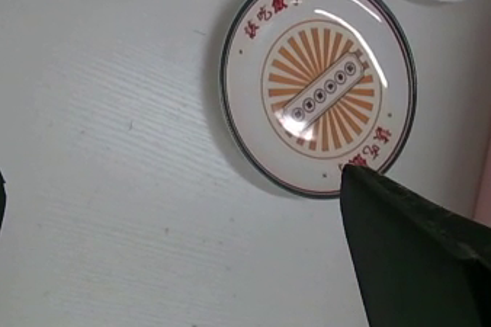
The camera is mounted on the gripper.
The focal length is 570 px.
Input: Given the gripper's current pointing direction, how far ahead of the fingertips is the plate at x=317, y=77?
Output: About 0.228 m, forward only.
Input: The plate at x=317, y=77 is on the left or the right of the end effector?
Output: right
